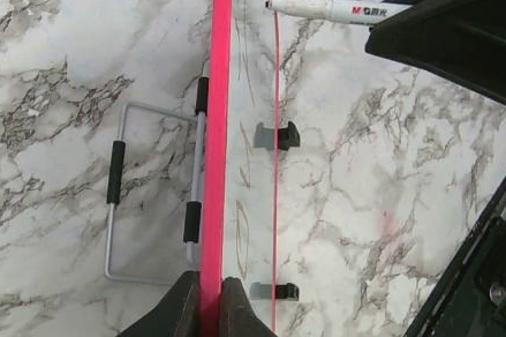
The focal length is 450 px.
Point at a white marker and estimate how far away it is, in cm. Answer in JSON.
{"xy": [337, 10], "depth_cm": 20.1}
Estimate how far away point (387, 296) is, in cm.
48.8
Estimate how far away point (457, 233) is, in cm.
55.3
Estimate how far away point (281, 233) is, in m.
0.440
